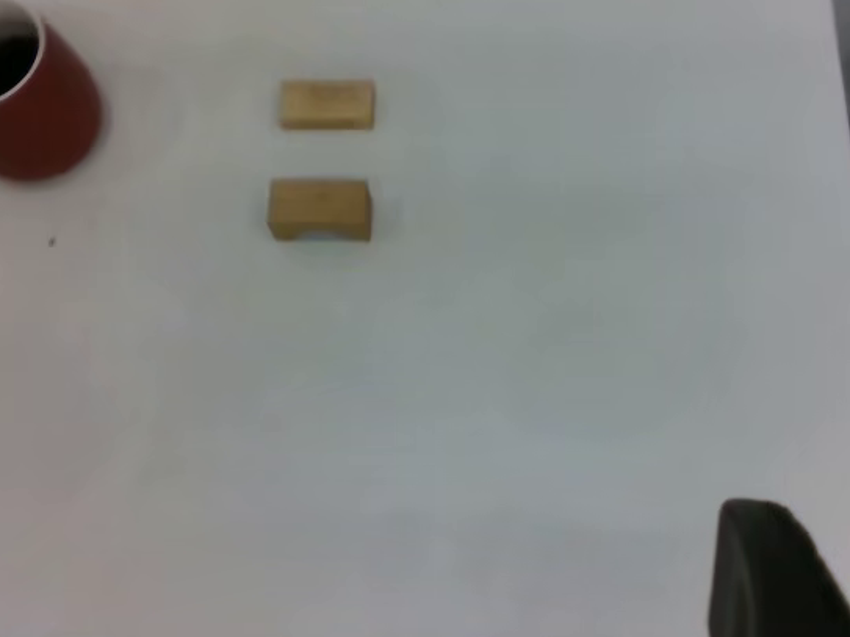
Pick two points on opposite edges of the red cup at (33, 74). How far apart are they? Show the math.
Real size ≈ 10.1 cm
Endpoints: (33, 13), (33, 179)
Apparent size = 179 - 13 = 166 px
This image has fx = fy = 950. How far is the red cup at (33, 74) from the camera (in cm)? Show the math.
Distance from the camera = focal length * real size / apparent size = 950 * 10.1 / 166 = 57.8 cm
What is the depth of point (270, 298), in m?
0.593
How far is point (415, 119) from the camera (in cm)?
63.7
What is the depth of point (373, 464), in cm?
55.5
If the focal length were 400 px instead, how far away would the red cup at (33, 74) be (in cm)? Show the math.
Distance from the camera = focal length * real size / apparent size = 400 * 10.1 / 166 = 24.3 cm
